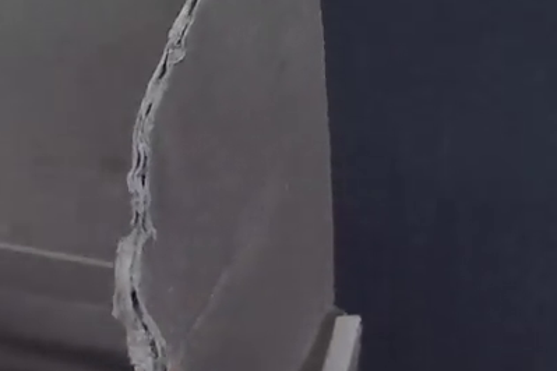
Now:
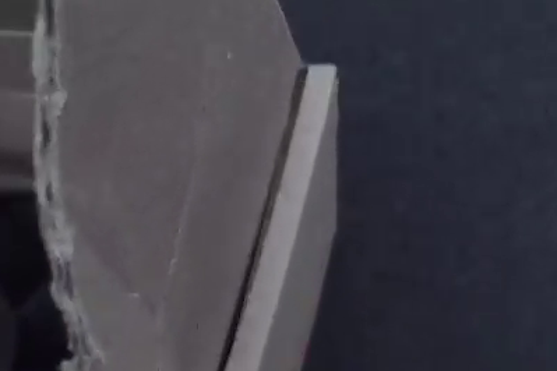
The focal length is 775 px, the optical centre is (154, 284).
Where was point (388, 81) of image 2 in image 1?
[411, 281]
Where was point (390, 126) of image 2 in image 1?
[410, 327]
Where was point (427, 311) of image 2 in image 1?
out of view
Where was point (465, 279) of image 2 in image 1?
out of view
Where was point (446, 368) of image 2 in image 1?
out of view
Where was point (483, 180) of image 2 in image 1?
out of view
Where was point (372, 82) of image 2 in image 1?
[395, 283]
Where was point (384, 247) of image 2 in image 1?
out of view
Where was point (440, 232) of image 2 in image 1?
out of view
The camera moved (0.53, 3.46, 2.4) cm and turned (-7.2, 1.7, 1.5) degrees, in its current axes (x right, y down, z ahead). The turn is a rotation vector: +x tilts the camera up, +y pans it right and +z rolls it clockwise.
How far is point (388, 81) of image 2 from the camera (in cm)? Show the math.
Match in image 1: (411, 281)
Lens distortion: too large to triangulate
Estimated depth: about 26.1 cm
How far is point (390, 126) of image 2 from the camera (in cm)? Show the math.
Match in image 1: (410, 327)
Lens distortion: too large to triangulate
Estimated depth: about 25.4 cm
